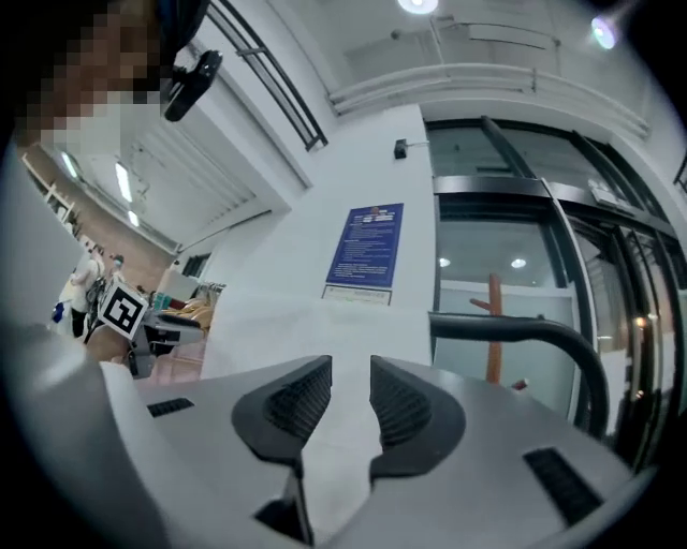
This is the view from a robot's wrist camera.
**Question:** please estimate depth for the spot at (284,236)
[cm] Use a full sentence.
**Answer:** The range from the camera to the spot at (284,236) is 108.8 centimeters.

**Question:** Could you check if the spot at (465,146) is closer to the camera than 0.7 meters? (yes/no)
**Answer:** No

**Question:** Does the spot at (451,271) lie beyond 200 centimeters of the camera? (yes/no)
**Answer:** No

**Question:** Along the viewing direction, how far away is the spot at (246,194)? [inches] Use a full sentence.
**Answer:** The spot at (246,194) sits 61.1 inches from the camera.

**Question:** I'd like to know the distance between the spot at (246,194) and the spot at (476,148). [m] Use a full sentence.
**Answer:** The spot at (476,148) lies at a distance from the spot at (246,194) of about 2.866 meters.

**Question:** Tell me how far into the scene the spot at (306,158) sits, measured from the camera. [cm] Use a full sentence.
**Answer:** The distance from the camera to the spot at (306,158) is 119.4 centimeters.

